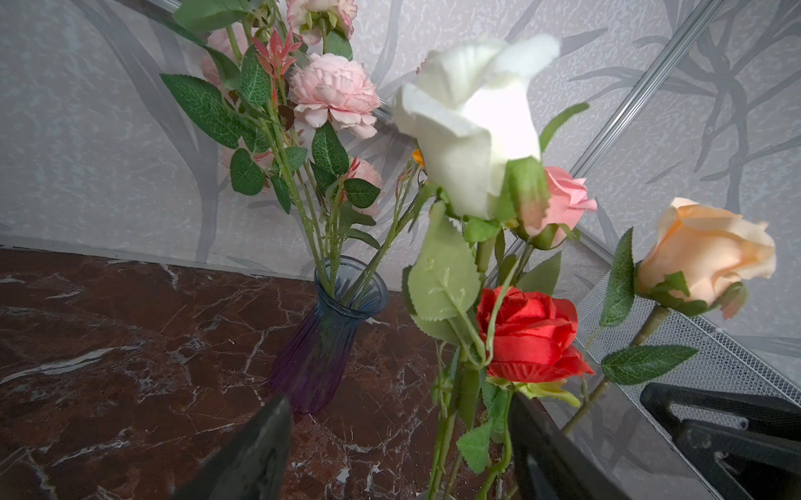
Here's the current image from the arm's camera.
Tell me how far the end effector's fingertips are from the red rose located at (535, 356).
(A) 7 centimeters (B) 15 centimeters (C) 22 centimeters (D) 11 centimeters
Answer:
(D) 11 centimeters
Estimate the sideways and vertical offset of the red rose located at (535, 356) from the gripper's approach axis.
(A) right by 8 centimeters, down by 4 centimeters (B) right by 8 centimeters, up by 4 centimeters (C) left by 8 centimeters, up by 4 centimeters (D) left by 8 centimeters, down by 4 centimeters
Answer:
(A) right by 8 centimeters, down by 4 centimeters
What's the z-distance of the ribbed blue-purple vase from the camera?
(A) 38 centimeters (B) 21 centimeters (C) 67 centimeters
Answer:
(A) 38 centimeters
